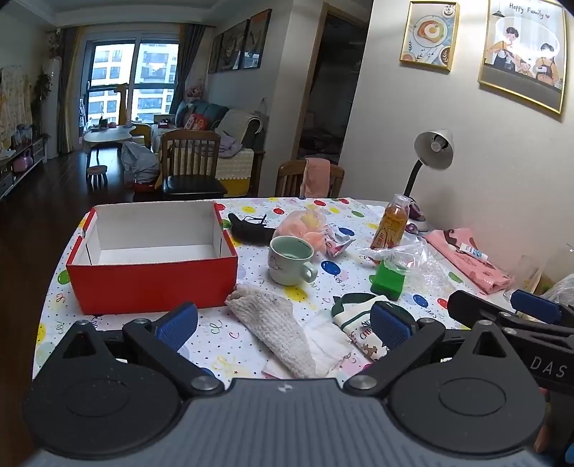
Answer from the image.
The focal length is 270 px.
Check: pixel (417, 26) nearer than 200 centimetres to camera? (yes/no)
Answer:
yes
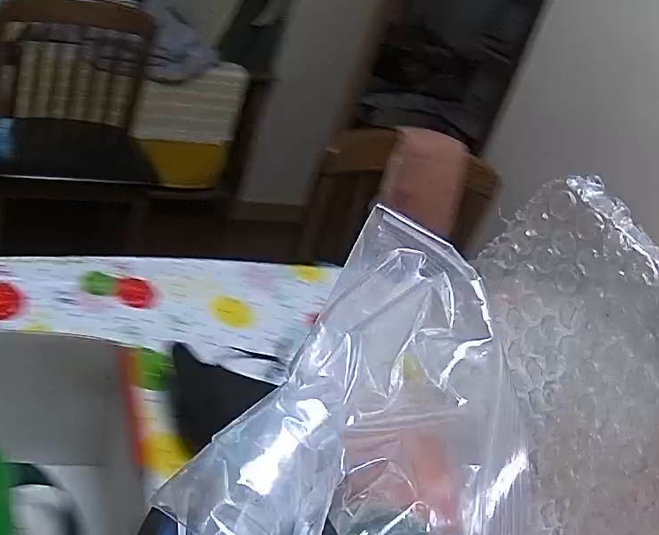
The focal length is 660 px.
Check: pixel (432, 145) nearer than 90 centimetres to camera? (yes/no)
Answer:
no
